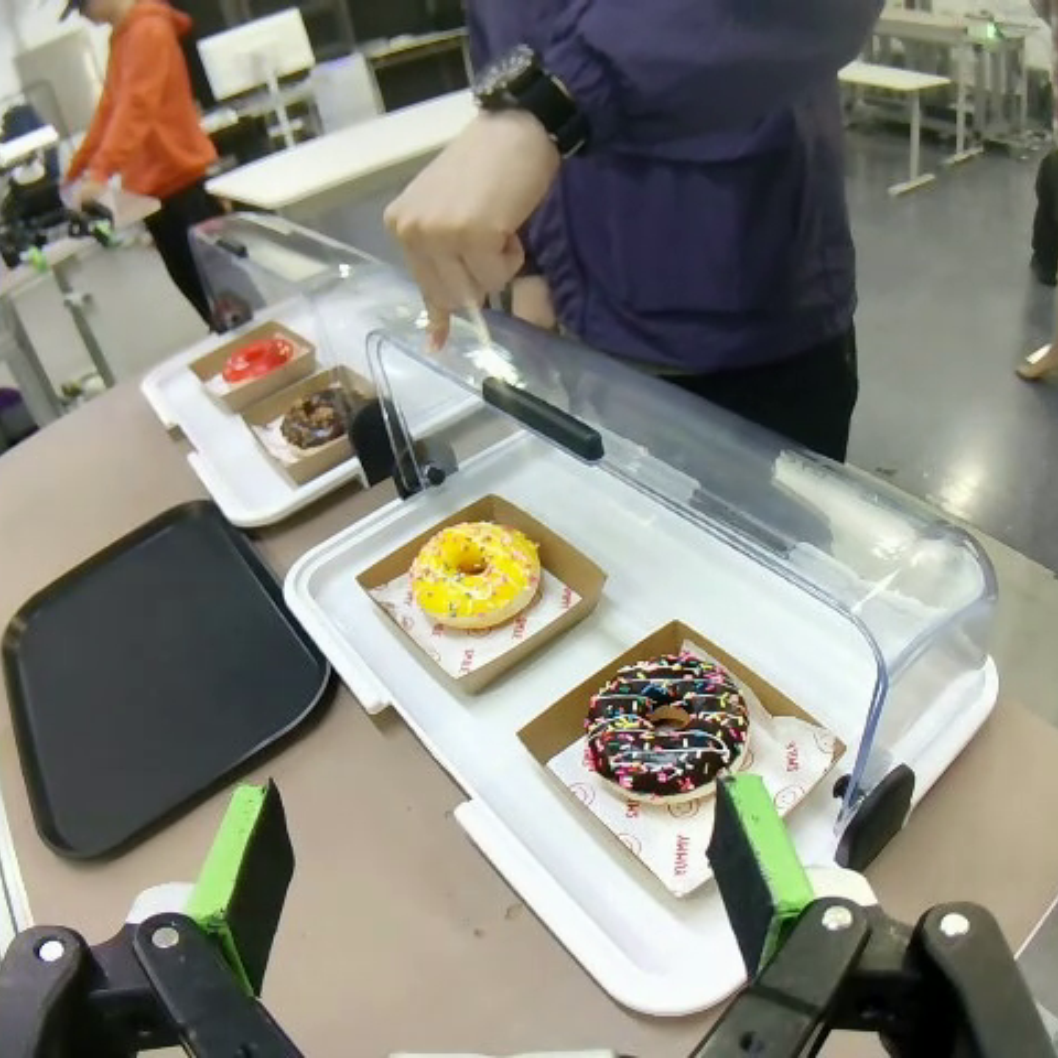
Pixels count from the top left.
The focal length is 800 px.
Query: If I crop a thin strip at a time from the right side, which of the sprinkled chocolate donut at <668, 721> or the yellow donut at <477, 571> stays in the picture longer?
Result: the yellow donut
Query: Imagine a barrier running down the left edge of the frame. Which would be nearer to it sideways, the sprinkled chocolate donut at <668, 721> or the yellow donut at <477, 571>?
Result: the yellow donut
